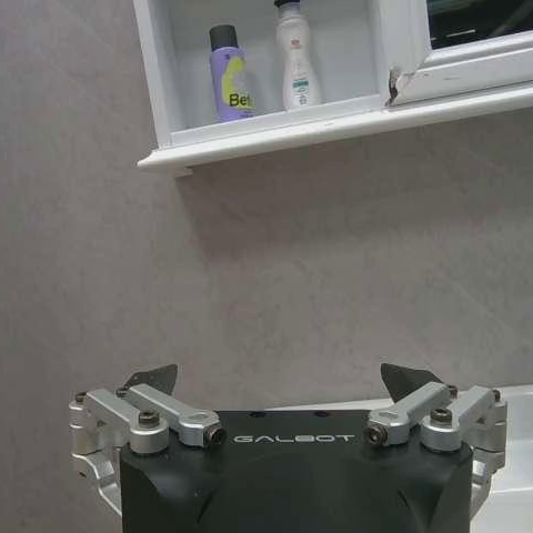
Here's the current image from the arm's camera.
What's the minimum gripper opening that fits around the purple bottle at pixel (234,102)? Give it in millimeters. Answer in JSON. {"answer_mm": 40}
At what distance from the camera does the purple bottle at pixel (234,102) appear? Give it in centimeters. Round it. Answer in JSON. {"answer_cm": 54}
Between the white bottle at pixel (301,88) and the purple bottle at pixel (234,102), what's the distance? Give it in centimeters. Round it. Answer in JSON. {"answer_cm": 8}
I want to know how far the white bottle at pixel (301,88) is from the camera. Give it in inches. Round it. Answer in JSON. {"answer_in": 21}
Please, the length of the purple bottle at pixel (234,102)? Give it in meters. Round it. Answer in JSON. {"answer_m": 0.12}
